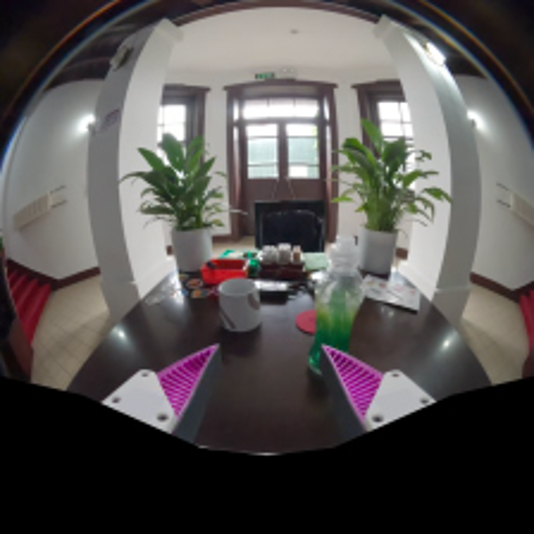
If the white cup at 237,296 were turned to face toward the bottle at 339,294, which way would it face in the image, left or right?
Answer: right
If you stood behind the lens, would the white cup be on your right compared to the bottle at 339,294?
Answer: no
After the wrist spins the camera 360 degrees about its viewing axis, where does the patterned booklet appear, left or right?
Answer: right
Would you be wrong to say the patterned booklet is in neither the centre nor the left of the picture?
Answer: no
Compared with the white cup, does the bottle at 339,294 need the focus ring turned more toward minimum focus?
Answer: yes
